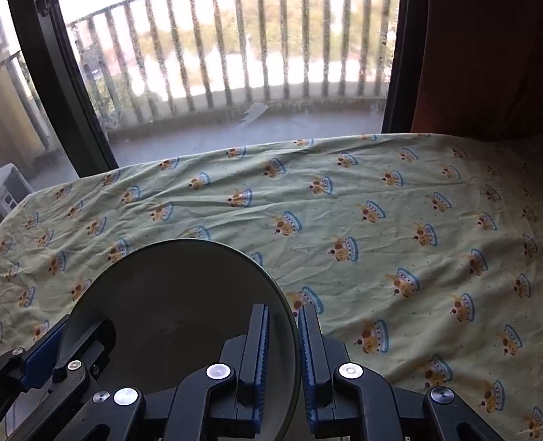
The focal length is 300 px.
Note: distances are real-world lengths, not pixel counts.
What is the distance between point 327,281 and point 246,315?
214mm

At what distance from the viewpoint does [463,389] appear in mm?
225

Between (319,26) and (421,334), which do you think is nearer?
(421,334)

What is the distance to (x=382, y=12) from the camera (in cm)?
50.0

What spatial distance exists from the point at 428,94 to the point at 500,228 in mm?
298

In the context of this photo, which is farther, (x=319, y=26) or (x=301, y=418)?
(x=319, y=26)

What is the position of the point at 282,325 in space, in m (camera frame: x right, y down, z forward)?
(0.004, 0.041, 0.112)

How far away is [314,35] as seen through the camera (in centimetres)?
54.6

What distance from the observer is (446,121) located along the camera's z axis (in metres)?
0.511

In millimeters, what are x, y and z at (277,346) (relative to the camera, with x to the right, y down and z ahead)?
(2, 50, 112)

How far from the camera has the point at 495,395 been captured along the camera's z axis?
0.211 metres

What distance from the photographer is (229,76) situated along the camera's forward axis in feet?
1.983

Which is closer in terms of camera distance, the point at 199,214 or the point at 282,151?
the point at 199,214

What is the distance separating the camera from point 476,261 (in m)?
0.322

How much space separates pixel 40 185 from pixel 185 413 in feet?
8.226

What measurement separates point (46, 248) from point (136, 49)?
439 millimetres

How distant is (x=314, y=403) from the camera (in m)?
0.068

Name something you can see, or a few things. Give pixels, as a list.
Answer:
- red curtain (526, 28)
